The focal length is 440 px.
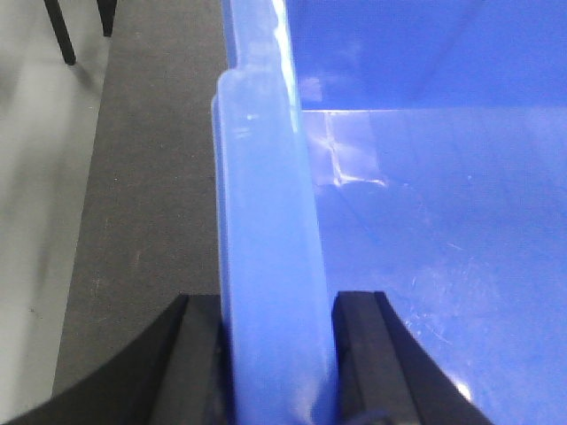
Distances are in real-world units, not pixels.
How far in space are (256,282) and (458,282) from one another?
0.236 m

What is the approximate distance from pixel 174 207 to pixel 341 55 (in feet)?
0.938

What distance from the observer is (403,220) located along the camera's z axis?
0.964 ft

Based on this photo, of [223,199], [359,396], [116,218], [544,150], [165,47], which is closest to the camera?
[359,396]

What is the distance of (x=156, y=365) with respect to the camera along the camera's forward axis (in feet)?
0.248

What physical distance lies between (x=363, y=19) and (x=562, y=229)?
191 millimetres

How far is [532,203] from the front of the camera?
1.054 ft

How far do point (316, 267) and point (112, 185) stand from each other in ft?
1.491

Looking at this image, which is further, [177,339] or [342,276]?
[342,276]

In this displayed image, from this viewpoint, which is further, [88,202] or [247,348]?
[88,202]

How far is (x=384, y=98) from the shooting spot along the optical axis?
322mm

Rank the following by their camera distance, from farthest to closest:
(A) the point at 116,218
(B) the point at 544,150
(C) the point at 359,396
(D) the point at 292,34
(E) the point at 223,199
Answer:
(A) the point at 116,218
(B) the point at 544,150
(D) the point at 292,34
(E) the point at 223,199
(C) the point at 359,396

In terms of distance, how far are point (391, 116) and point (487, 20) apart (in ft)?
0.302

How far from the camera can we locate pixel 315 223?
95 mm

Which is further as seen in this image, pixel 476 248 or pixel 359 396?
pixel 476 248

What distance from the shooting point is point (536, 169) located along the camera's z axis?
13.10 inches

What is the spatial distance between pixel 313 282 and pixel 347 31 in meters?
0.199

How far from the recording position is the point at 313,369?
0.082 m

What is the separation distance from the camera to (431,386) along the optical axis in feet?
0.236

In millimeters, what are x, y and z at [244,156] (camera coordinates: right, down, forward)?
(-6, -8, 99)

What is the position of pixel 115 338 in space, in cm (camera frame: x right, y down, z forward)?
(-14.7, 13.6, 41.1)

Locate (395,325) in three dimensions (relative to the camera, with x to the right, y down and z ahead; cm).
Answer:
(2.5, 2.7, 9.0)

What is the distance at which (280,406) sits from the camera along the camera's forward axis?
80mm
